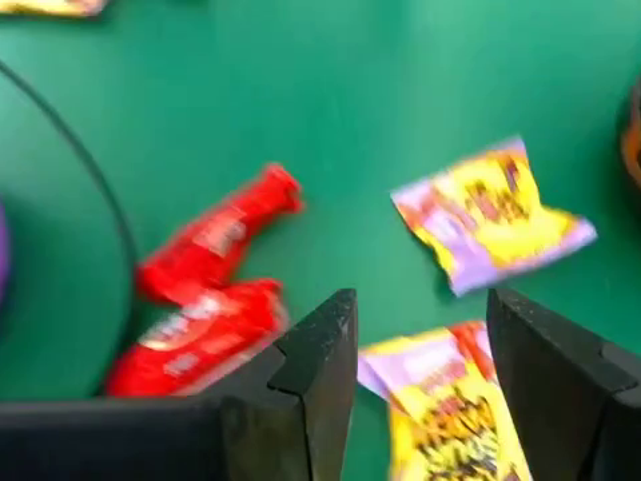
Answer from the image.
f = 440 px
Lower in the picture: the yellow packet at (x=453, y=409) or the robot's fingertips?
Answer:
the yellow packet at (x=453, y=409)
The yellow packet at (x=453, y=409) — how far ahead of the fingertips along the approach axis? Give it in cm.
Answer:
about 4.8 centimeters
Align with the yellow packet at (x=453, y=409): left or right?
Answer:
right
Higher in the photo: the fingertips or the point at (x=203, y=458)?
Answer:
the fingertips
